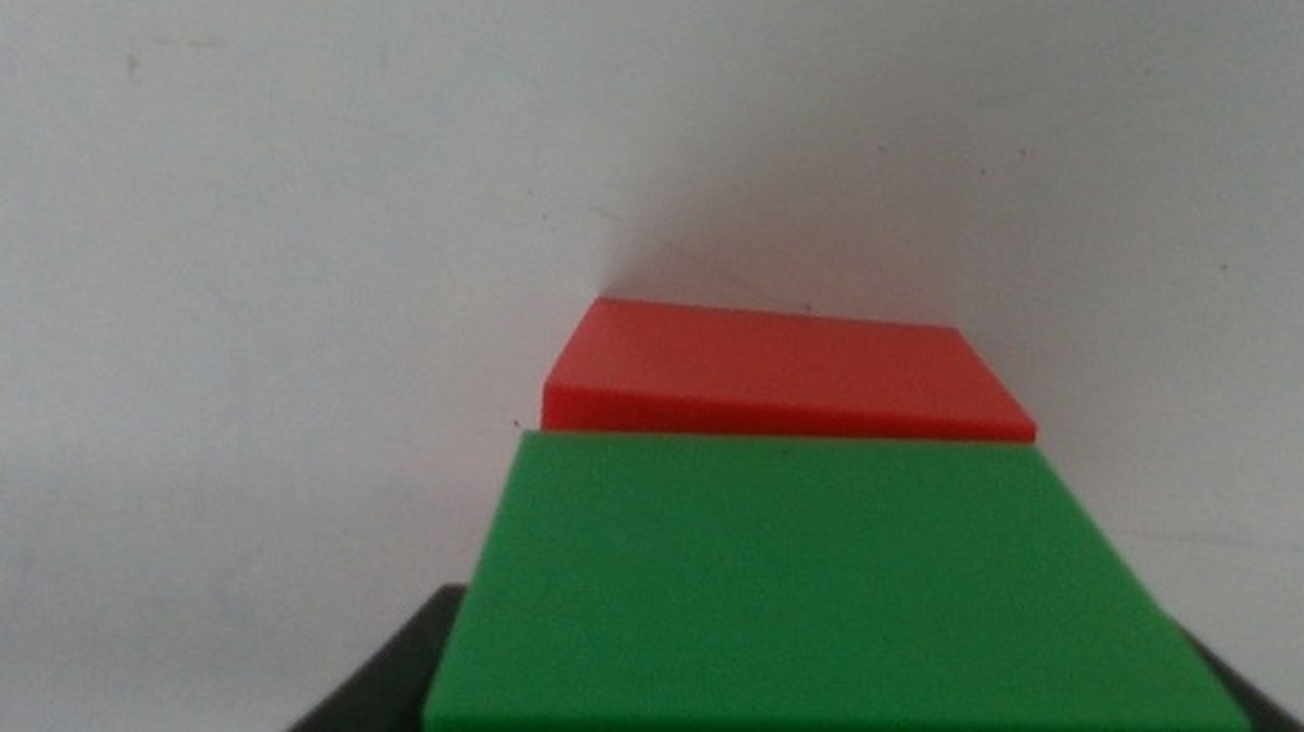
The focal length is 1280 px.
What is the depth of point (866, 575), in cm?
9.7
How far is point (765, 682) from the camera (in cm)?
8.1
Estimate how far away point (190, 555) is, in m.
0.178
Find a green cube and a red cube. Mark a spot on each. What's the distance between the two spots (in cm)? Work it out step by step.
Green cube: pixel (824, 637), depth ≈ 8.8 cm
Red cube: pixel (784, 374), depth ≈ 14.1 cm
Gap in the image plane ≈ 1.7 cm
Depth gap = 14.1 - 8.8 = 5.3 cm
Straight-line distance = sqrt(gap in the image plane^2 + depth gap^2) = sqrt(1.7^2 + 5.3^2) = 5.6 cm
